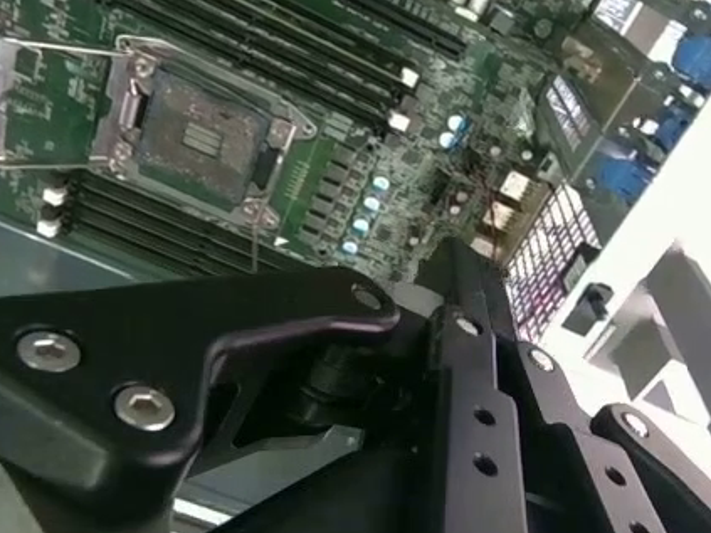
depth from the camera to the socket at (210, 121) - 34.9 cm
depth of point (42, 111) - 36.0 cm
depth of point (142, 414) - 7.3 cm
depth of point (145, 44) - 33.6 cm
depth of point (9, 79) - 29.9 cm
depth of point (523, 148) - 33.6 cm
